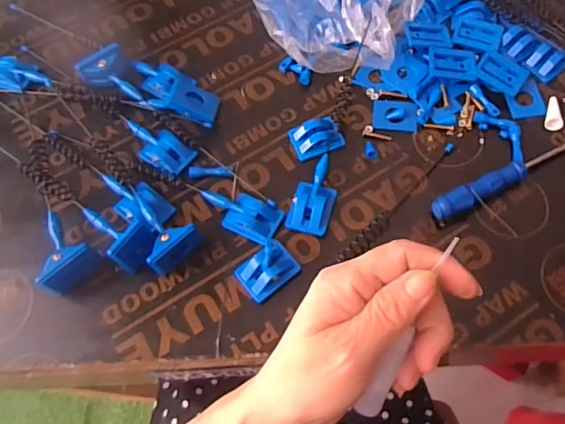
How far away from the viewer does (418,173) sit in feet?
1.39

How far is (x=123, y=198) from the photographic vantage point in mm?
440

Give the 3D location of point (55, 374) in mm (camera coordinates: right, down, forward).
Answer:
(-176, 128, 405)

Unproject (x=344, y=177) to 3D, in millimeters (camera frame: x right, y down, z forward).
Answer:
(56, -31, 435)

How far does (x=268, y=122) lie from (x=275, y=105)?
0.02 m

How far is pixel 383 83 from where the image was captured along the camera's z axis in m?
0.47

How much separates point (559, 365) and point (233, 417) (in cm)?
94.9

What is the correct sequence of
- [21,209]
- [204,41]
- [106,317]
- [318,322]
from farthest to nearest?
[204,41], [21,209], [106,317], [318,322]

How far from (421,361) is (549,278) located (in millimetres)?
178

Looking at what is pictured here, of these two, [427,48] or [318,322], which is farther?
[427,48]

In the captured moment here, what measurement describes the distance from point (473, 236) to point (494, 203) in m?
0.04

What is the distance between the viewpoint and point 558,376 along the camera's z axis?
1.01 meters

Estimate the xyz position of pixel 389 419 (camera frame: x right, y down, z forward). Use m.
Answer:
(0.117, 0.225, 0.524)

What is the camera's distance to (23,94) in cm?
51.4

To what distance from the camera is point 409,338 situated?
271 mm

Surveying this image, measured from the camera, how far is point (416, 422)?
1.728 feet

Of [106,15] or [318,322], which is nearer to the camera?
[318,322]

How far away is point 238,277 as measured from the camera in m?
0.40

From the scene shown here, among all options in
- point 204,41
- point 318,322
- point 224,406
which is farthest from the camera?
point 204,41

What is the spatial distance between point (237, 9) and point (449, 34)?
22.2 centimetres

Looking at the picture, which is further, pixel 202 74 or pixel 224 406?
pixel 202 74

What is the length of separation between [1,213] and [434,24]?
0.44 m

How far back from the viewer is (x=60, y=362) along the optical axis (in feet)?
1.29
